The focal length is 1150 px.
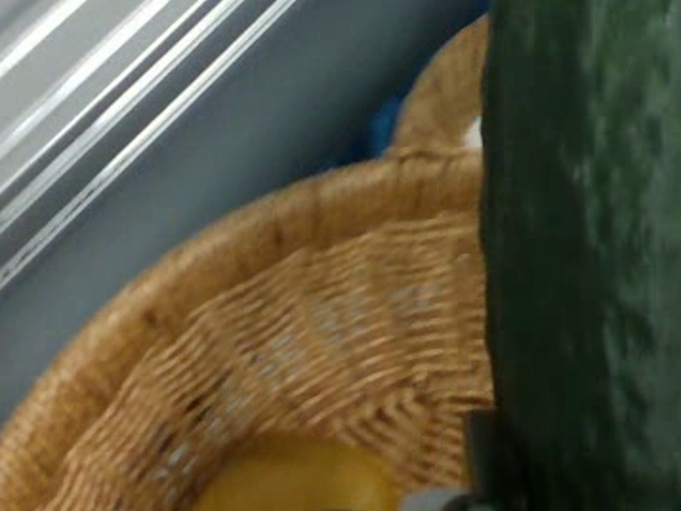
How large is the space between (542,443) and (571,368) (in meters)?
0.011

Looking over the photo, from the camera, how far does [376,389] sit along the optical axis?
14.12 inches

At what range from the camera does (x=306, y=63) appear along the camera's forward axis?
606 mm

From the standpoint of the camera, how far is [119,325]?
1.005 ft

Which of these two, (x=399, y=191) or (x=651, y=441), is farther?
(x=399, y=191)

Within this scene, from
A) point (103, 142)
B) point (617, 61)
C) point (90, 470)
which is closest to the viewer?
point (617, 61)

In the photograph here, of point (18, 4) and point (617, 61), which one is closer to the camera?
point (617, 61)

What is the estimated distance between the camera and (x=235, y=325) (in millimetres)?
335

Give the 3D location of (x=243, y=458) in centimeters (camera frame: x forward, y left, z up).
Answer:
(34.6, 2.9, -6.1)

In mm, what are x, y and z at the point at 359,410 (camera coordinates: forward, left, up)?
(359, -6, -49)

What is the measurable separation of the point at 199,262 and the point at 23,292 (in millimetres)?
247

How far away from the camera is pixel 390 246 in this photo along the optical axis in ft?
1.098

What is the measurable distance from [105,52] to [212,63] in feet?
0.165

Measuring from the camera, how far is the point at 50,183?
0.498 m

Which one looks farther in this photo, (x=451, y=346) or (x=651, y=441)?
(x=451, y=346)

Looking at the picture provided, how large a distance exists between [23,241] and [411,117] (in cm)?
25.3

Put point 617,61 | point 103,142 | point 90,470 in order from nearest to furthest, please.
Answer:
point 617,61 → point 90,470 → point 103,142

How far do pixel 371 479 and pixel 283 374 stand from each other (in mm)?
43

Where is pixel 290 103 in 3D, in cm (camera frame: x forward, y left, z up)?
(61.7, 2.6, 8.1)

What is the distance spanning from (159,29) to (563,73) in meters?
0.394

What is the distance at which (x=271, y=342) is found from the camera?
13.63 inches

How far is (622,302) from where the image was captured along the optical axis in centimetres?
14.4

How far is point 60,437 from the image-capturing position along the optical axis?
0.303 meters
